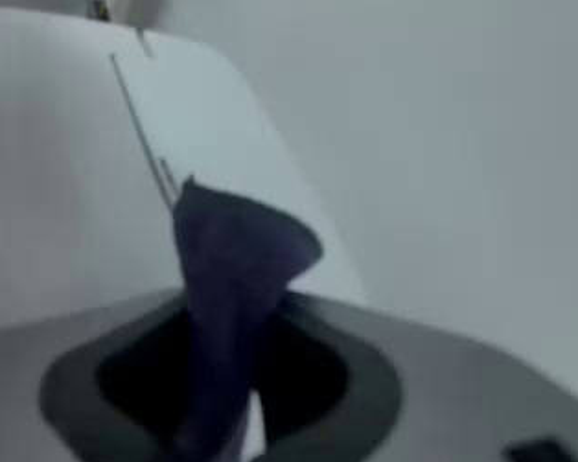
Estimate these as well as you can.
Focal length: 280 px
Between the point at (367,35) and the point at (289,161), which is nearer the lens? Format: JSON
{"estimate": "point at (289,161)"}

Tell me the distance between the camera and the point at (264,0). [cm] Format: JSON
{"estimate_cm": 41.8}

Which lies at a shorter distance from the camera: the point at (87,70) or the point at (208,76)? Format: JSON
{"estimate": "point at (87,70)"}

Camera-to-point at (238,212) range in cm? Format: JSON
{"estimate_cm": 10.0}

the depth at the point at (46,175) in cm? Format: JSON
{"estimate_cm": 11.9}

